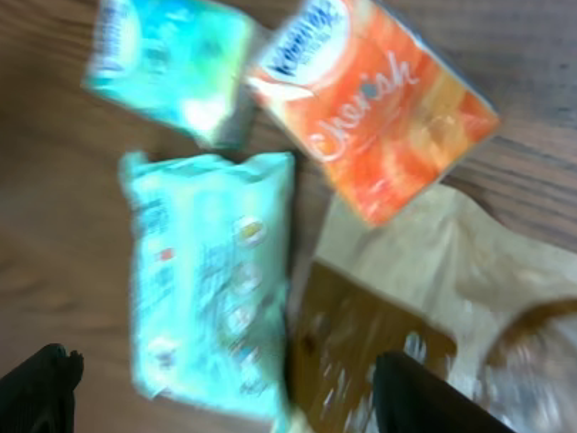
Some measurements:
Q: From this vantage point, how far off is the point at (171, 378) in cm? Number only.
A: 21.6
Q: If you measured from the camera, would the point at (274, 57) or the point at (67, 63) be closer?
A: point at (274, 57)
Q: Which is further into the scene, the point at (489, 211) or the point at (53, 60)?
A: point at (53, 60)
Q: the depth at the point at (496, 89) in cm? Number only.
A: 16.7
Q: Find the distance between the point at (378, 141) and the camera. Answer in cm. Number only.
A: 15.3
Q: Distance between the point at (53, 60) and the point at (171, 378) please
Answer in cm. Number only.
A: 17.8
Q: Any idea how far the point at (274, 57) is from the point at (378, 141) in cm? Number only.
A: 4.8
